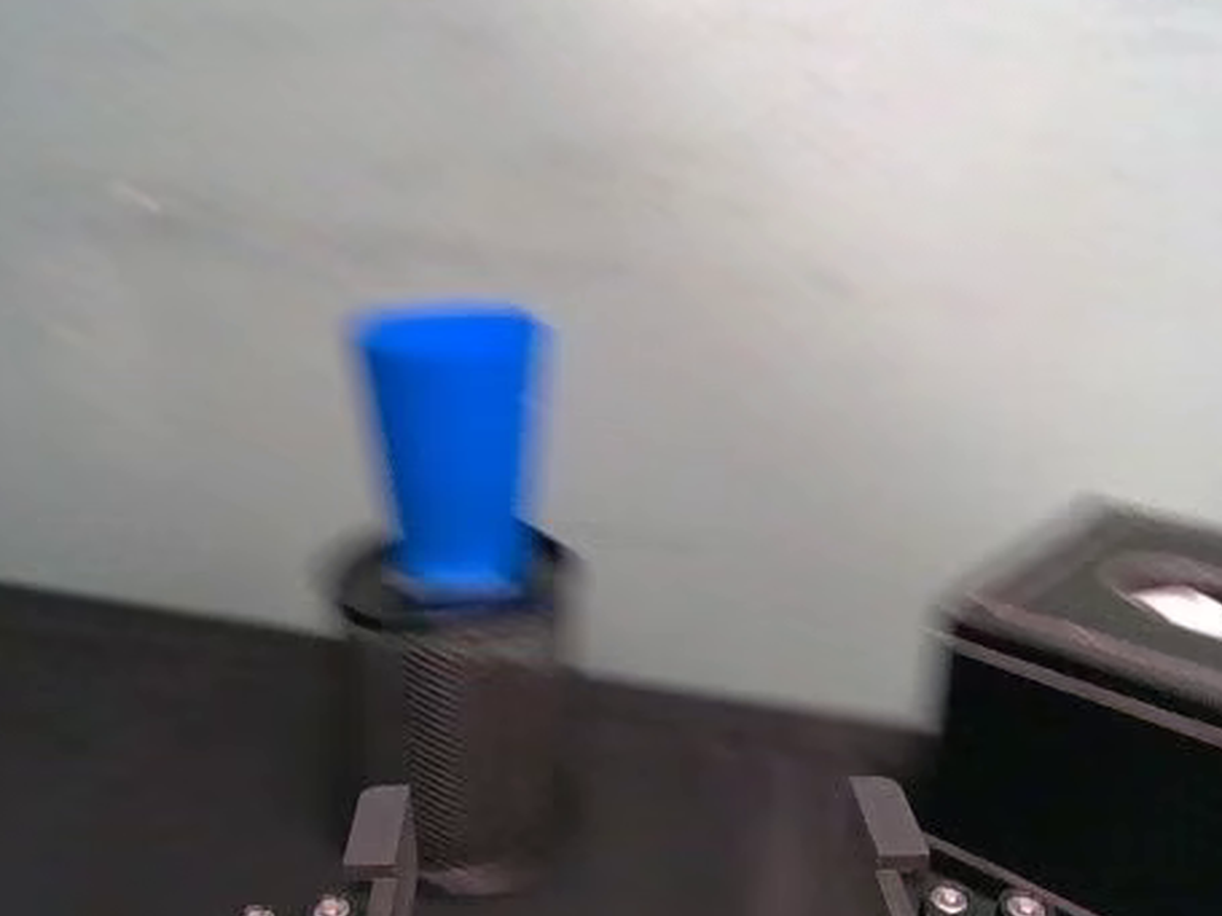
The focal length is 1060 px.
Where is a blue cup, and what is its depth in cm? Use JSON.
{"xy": [449, 366], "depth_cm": 31.2}
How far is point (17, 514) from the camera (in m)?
0.952
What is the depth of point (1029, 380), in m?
0.611
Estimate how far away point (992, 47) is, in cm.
56.2
